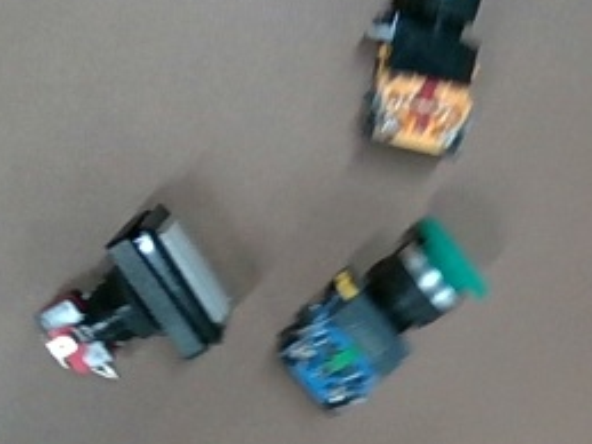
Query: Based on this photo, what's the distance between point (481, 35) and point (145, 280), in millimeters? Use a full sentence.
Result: The real-world distance between point (481, 35) and point (145, 280) is approximately 153 millimeters.
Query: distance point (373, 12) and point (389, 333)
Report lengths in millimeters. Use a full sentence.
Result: The segment joining point (373, 12) and point (389, 333) has a length of 117 millimeters.
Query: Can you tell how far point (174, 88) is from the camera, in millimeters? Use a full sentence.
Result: Measured from the camera, point (174, 88) is 333 millimeters away.
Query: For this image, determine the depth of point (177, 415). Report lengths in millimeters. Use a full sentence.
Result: Measured from the camera, point (177, 415) is 357 millimeters away.
